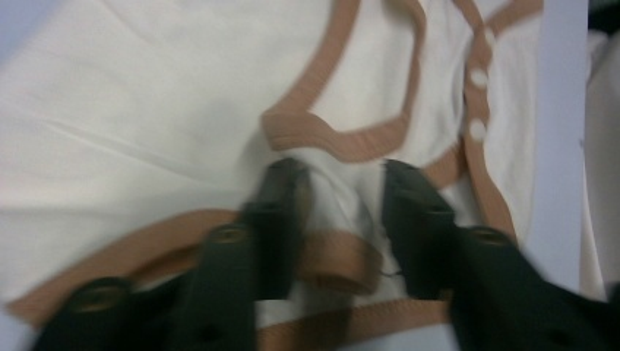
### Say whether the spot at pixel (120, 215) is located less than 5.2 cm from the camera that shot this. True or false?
false

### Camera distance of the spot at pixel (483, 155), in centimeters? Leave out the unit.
13.2

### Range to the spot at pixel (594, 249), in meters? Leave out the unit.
0.153

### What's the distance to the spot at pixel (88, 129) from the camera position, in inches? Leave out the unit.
5.0

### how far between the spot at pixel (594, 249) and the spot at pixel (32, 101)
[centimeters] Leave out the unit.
26.3

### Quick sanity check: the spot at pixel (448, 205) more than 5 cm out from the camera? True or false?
true

